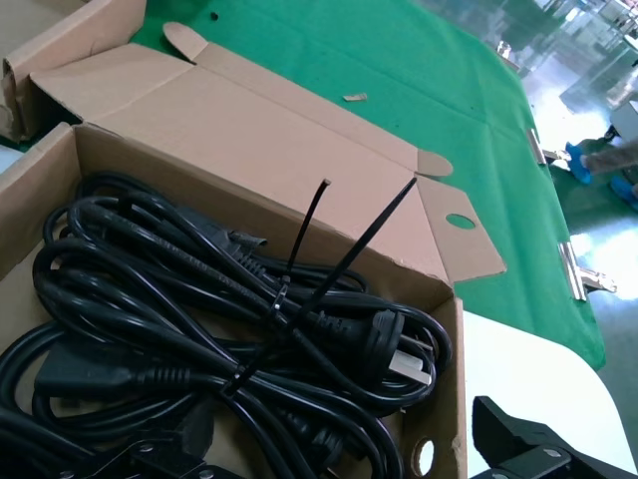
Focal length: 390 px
Which has more distance from the camera: pixel x=23, y=455 or pixel x=451, y=139? Tell me briefly.

Pixel x=451, y=139, it's more distant.

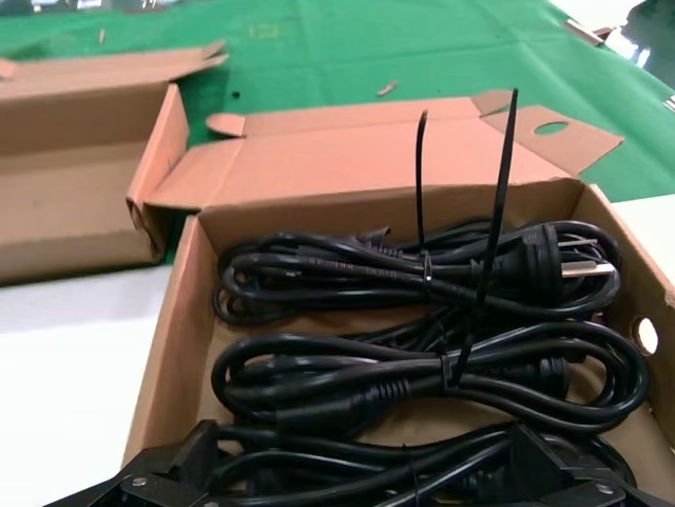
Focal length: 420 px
Which has more distance from the camera: pixel x=437, y=79 or pixel x=26, y=446? Tell me briefly.

Pixel x=437, y=79, it's more distant.

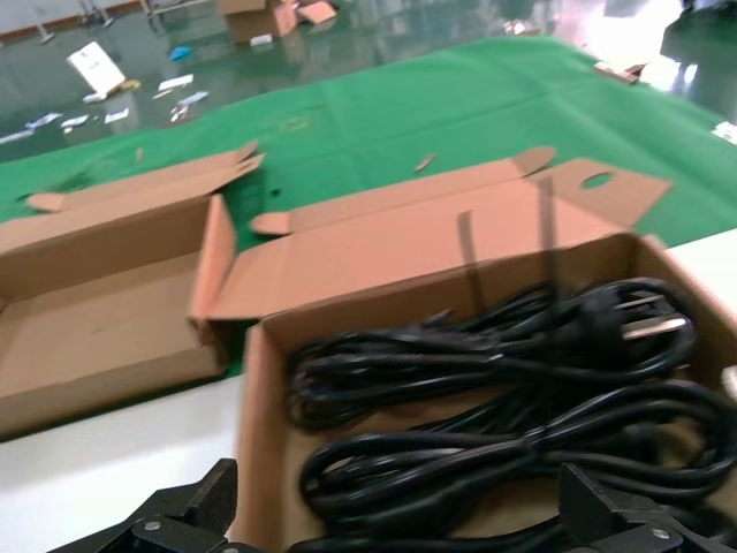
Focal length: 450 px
Which has more distance from the camera: pixel x=301, y=119 or pixel x=301, y=523? Tell me briefly.

Pixel x=301, y=119, it's more distant.

